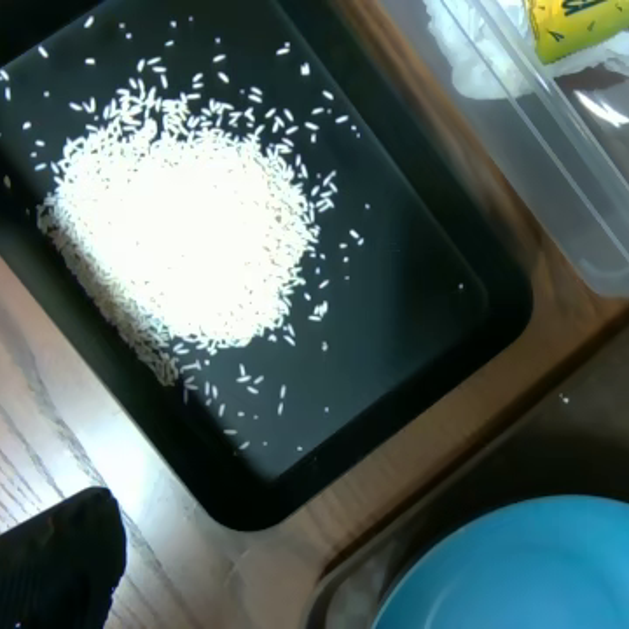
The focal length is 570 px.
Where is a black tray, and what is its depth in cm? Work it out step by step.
Location: (413, 378)
Edges: (45, 310), (368, 59)
Size in pixels = sqrt((368 - 45)^2 + (310 - 59)^2) = 409 px
Actual size: about 20.6 cm
Depth = focal length * actual size / size in pixels = 570 * 20.6 / 409 = 28.7 cm
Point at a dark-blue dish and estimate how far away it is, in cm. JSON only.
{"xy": [535, 568], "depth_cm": 31.3}
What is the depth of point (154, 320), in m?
0.29
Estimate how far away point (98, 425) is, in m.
0.28
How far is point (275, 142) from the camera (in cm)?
29.6
